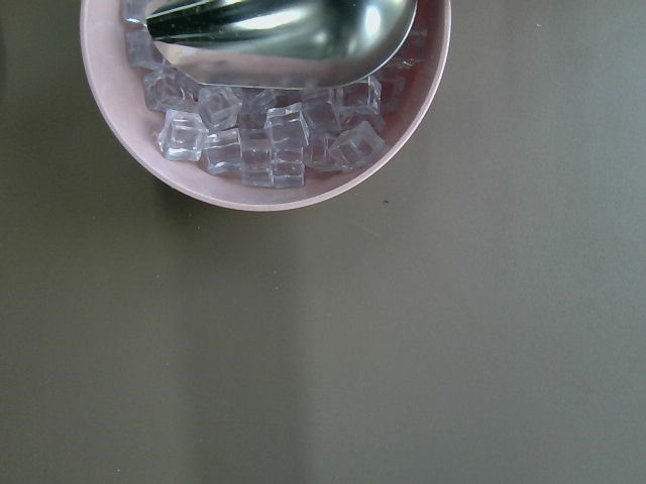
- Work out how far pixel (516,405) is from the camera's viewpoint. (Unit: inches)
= 13.5
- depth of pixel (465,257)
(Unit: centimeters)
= 34.0
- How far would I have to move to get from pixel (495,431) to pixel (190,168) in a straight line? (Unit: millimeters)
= 286
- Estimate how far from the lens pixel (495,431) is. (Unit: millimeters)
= 346
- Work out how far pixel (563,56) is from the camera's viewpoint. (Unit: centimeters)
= 32.8
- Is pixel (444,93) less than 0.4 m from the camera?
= yes
